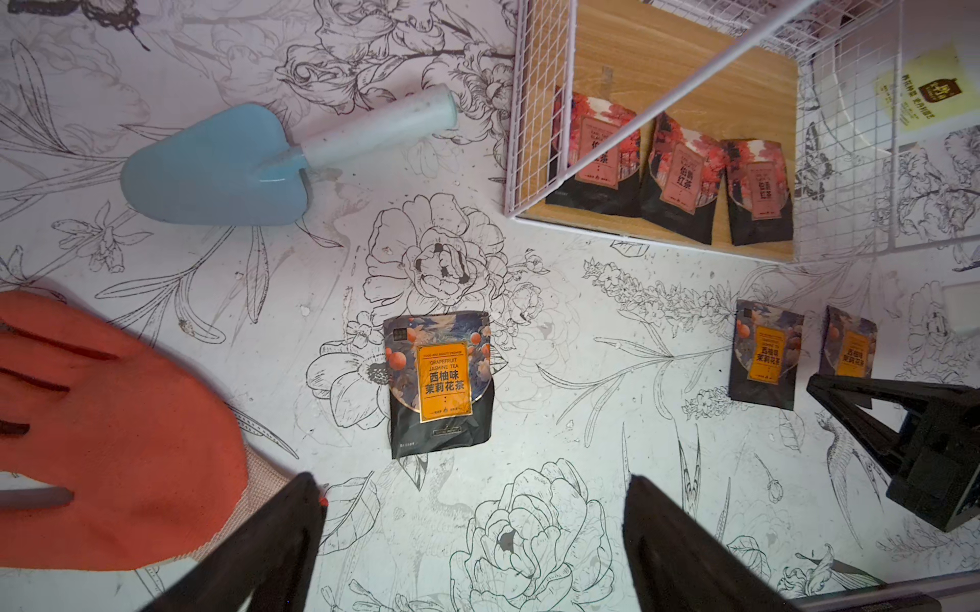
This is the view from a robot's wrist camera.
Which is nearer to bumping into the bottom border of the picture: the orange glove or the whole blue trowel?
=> the orange glove
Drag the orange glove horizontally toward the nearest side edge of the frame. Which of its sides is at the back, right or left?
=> right
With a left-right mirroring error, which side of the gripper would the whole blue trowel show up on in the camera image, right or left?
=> right
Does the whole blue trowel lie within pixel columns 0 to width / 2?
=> yes
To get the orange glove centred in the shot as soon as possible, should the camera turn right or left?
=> left
